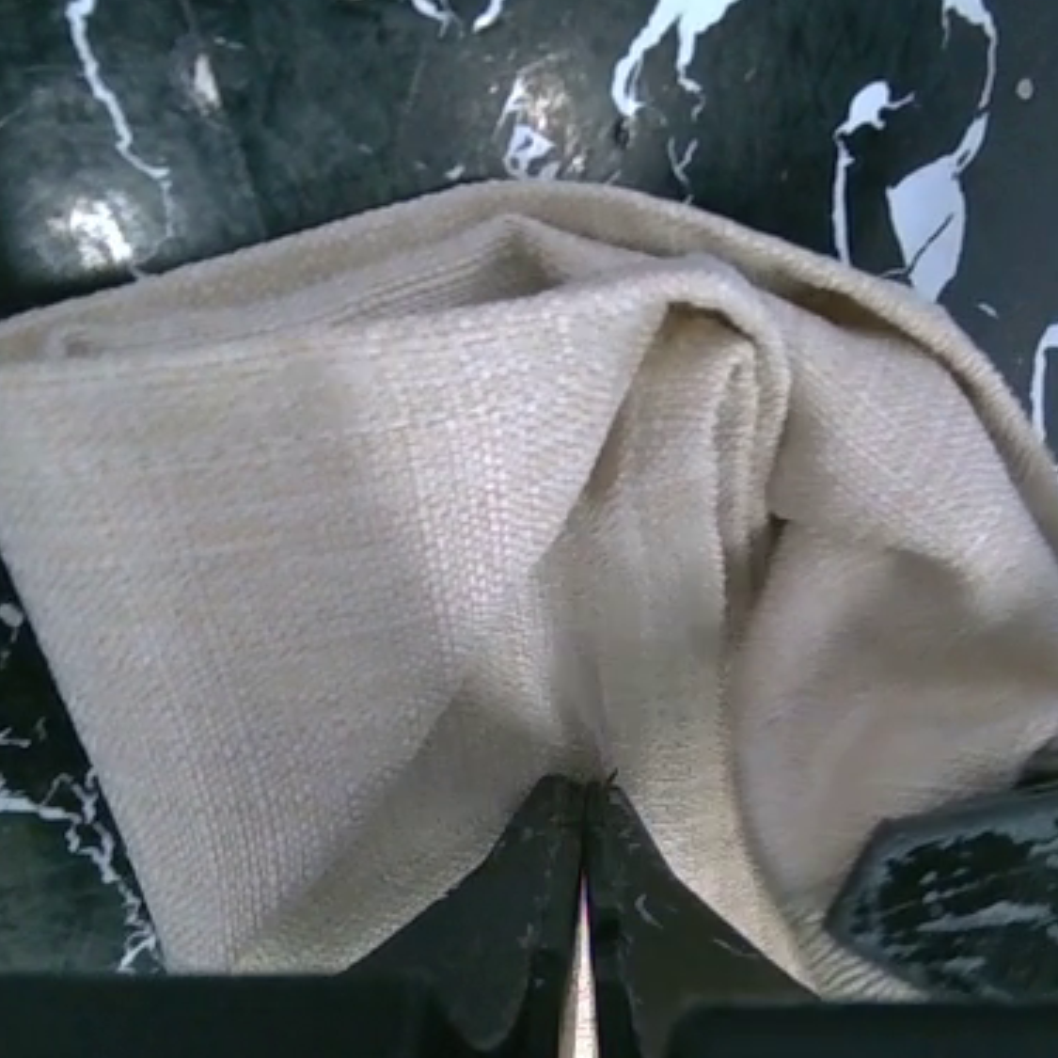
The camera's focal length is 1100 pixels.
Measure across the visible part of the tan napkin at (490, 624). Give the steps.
Physical size ≈ 11.6 cm
Edges: (107, 791), (1011, 400)
Size in the image = √((1011 − 107)² + (791 − 400)²) = 985 px
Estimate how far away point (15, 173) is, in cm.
9.7
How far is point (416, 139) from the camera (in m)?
0.11
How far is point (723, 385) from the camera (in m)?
0.12
